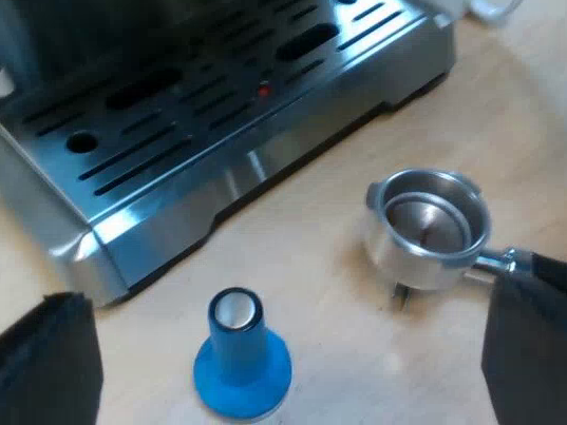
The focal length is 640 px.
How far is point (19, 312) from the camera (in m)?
0.364
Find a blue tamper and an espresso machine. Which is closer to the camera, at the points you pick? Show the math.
Blue tamper: pixel (243, 364), depth: about 29.9 cm
Espresso machine: pixel (185, 60), depth: about 42.5 cm
Depths: 29.9 < 42.5
Answer: blue tamper
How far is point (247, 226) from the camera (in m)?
0.403
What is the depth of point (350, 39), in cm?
43.8
